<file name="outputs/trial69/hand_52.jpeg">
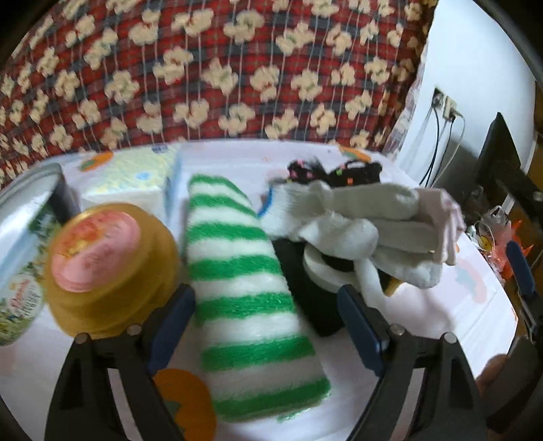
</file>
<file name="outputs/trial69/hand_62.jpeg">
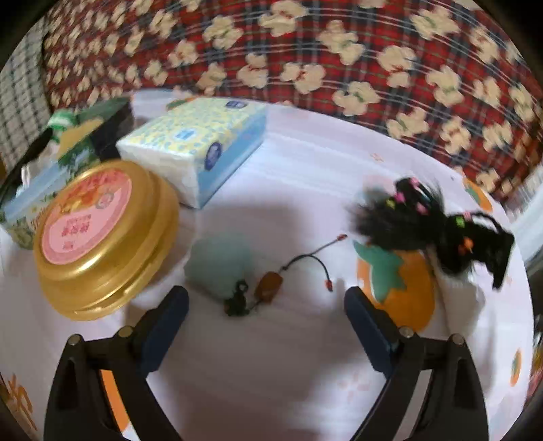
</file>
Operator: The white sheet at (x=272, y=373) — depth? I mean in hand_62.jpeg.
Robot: Roughly 0.093m from the viewpoint.
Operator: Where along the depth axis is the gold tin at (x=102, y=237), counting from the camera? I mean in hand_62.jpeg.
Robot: The gold tin at (x=102, y=237) sits about 0.078m away.
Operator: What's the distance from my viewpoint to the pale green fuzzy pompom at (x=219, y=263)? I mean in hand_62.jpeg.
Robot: The pale green fuzzy pompom at (x=219, y=263) sits about 0.118m away.
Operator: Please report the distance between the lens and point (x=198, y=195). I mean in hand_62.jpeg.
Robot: Estimated at 0.148m.
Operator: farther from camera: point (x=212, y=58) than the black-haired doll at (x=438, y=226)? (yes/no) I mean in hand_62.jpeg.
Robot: Yes.
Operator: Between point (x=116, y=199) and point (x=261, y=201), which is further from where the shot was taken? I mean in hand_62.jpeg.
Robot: Point (x=261, y=201).
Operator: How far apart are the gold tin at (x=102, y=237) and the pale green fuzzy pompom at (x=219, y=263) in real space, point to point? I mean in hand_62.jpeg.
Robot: It's about 0.068m.
